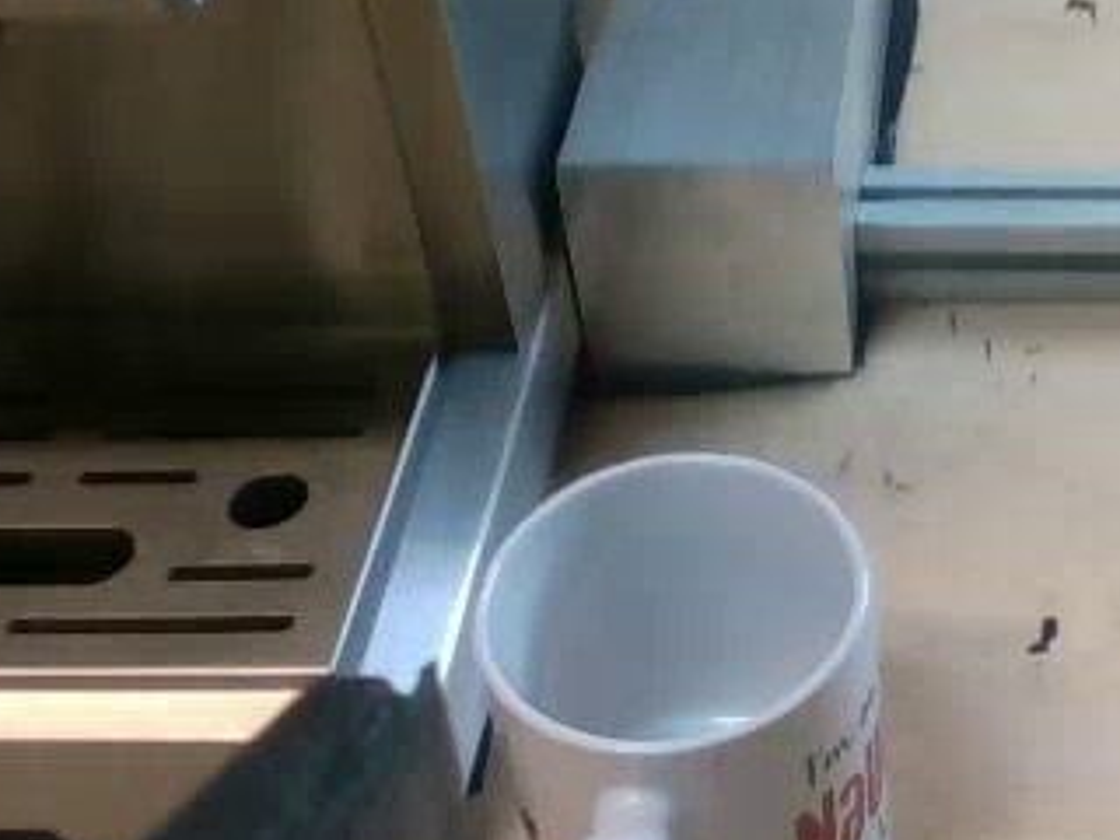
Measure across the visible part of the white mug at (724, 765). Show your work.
True size: about 7.4 cm
Opposite edges: (526, 811), (881, 729)
Apparent size = sqrt((881 - 526)^2 + (811 - 729)^2) = 364 px
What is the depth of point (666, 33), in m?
0.625
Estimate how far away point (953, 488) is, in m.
0.588
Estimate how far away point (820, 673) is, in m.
0.418
